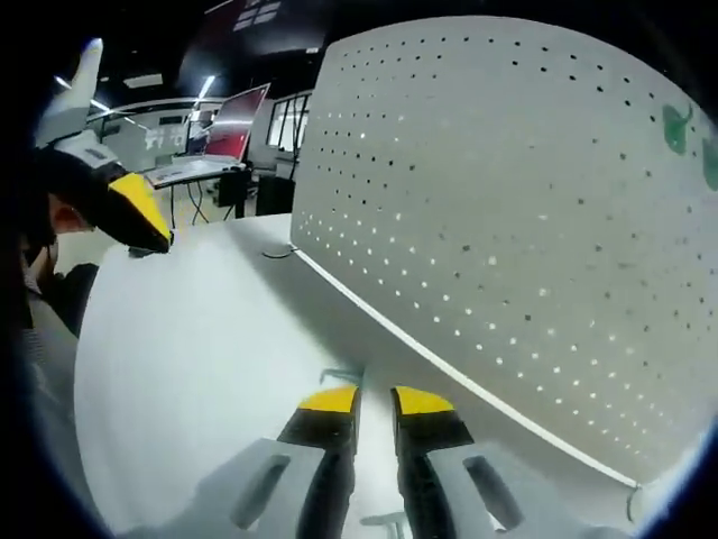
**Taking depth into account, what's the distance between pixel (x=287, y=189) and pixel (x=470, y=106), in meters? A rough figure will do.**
It's about 2.49 meters.

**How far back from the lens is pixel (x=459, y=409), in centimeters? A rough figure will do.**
19 centimeters, roughly.

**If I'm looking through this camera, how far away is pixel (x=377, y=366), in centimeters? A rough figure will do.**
Its depth is about 22 centimeters.

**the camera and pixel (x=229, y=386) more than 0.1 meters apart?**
yes

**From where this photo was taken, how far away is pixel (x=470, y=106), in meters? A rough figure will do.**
Looks like 0.15 meters.

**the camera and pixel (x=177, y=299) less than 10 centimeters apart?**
no

